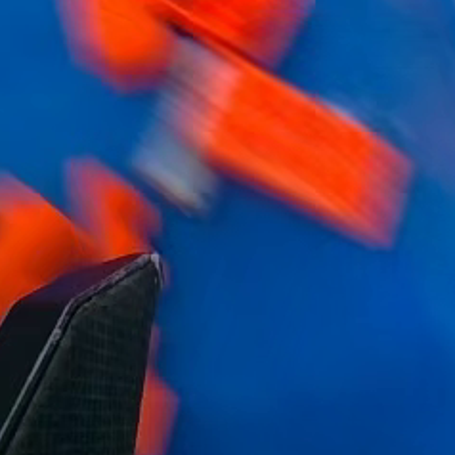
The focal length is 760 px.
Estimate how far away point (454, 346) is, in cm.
21.8
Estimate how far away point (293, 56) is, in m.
0.239
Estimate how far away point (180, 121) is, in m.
0.221
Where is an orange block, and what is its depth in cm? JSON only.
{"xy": [259, 129], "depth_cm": 21.5}
